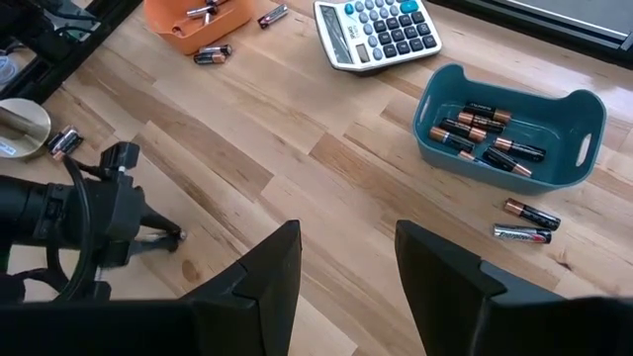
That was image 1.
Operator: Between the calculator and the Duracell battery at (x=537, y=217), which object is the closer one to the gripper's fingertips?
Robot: The Duracell battery.
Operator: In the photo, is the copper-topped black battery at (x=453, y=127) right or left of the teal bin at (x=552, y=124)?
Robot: Left.
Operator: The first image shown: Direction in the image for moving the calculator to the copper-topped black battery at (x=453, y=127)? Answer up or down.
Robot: Down.
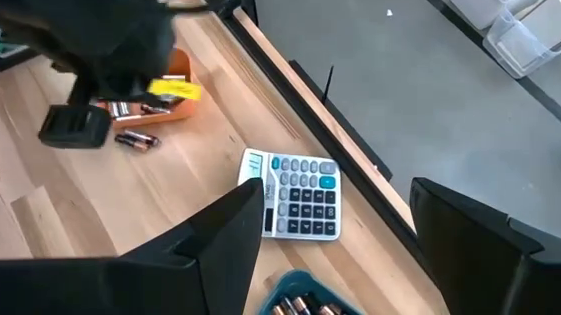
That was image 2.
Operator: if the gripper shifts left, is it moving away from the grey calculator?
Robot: No.
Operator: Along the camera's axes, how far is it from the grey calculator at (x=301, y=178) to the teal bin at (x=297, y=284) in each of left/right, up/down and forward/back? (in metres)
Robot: 0.004 m to the left, 0.131 m down, 0.050 m back.
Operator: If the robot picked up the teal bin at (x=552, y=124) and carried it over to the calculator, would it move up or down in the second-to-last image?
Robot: Up.
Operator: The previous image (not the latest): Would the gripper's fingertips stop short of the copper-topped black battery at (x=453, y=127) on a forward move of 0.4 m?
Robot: No.
